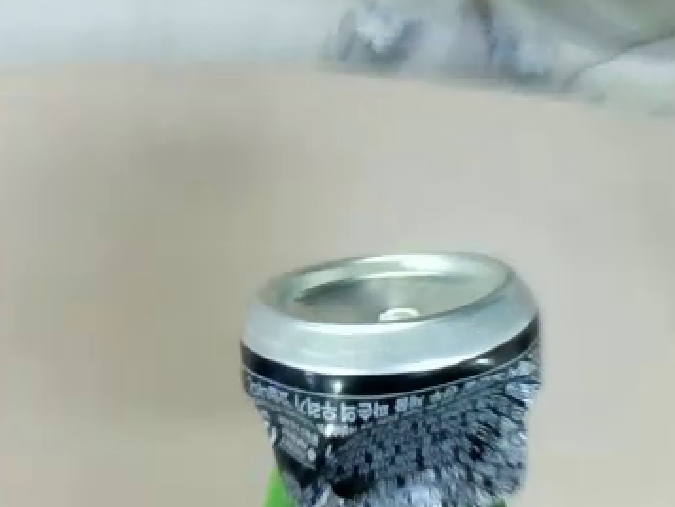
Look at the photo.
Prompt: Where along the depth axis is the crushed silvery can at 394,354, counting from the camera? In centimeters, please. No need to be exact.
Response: Approximately 12 centimeters

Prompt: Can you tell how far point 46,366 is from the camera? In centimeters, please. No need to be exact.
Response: Approximately 27 centimeters

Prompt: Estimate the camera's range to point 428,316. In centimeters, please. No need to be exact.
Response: Approximately 12 centimeters

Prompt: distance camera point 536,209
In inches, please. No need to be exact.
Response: Approximately 11 inches

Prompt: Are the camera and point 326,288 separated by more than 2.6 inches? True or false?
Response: True

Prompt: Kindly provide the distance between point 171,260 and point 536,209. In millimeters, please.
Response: Approximately 156 millimeters

